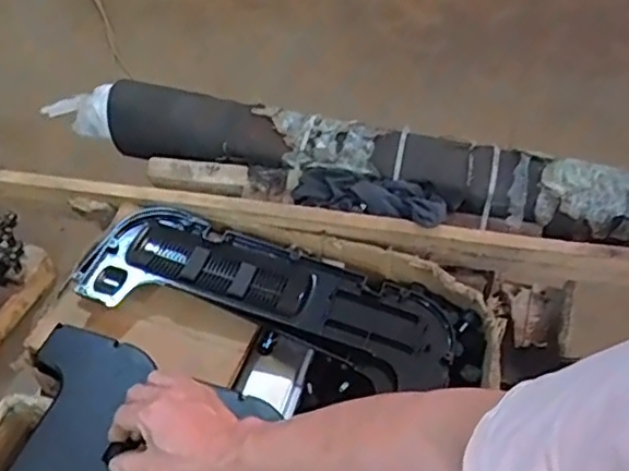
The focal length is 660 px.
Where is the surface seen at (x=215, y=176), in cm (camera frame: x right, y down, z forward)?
(-16.1, -9.7, 108.0)

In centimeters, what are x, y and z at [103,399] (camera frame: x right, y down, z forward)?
(-24.5, 19.1, 77.1)

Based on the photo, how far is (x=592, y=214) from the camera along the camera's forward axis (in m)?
0.953

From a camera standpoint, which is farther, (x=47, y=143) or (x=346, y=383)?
(x=47, y=143)

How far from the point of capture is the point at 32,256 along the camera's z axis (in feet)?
6.236

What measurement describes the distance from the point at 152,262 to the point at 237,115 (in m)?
0.296

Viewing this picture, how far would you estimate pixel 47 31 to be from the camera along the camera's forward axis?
199.3 centimetres

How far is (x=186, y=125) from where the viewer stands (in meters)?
1.109

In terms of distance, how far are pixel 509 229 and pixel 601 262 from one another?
0.133 meters

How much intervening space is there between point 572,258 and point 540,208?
100 mm

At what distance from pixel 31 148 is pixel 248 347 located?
1.565 meters

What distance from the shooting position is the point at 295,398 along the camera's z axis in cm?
87.9

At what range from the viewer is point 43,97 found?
2032 mm

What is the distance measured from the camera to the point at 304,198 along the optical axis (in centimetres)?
101.9

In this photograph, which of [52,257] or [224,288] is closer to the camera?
[224,288]

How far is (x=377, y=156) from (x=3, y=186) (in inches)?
22.86

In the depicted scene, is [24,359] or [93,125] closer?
[24,359]

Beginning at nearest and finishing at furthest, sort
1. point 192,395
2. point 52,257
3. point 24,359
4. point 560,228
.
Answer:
point 192,395 → point 24,359 → point 560,228 → point 52,257

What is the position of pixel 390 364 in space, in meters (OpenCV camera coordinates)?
(0.098, 0.167, 0.849)

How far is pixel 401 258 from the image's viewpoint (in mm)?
947

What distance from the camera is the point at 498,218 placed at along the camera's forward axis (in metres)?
0.986

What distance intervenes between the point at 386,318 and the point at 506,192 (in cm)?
27.8

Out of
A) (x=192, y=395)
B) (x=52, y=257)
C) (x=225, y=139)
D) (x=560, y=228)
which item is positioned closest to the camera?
(x=192, y=395)
